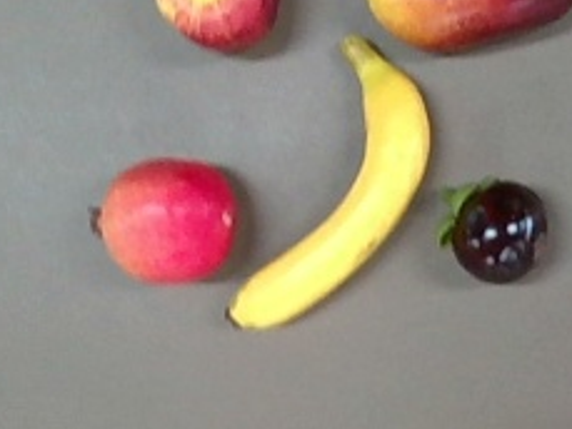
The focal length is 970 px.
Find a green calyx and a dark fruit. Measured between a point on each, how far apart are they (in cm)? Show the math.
Green calyx: pixel (453, 195), depth ≈ 58.4 cm
Dark fruit: pixel (493, 230), depth ≈ 56.2 cm
Gap across the image ≈ 3.2 cm
Depth gap = 58.4 − 56.2 = 2.2 cm
Distance = √(gap across the image² + depth gap²) = √(3.2² + 2.2²) = 3.9 cm
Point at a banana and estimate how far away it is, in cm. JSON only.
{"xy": [315, 268], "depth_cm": 58.8}
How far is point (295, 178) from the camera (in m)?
0.615
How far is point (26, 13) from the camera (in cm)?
60.8
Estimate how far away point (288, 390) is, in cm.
63.7
